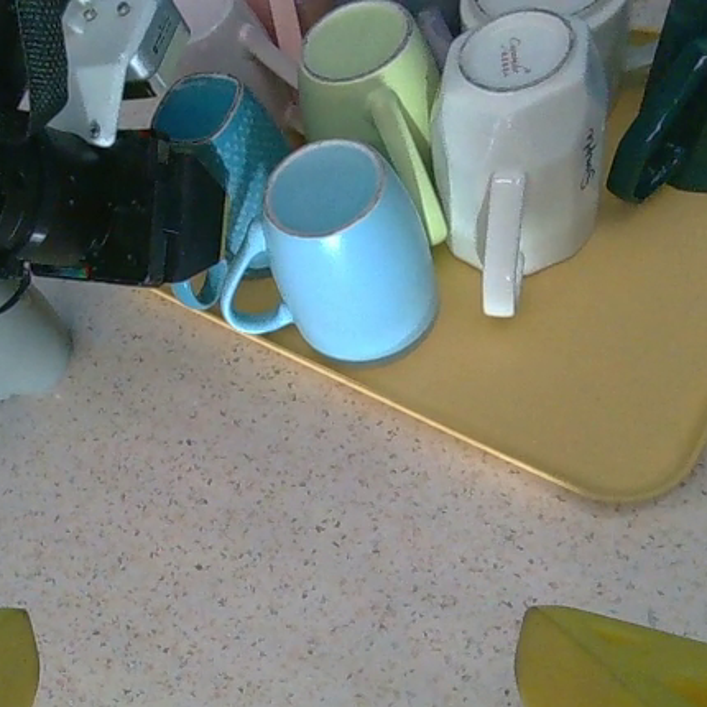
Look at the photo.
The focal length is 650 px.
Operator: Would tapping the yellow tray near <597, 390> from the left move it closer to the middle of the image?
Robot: No.
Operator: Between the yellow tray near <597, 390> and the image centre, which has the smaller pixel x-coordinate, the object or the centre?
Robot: The centre.
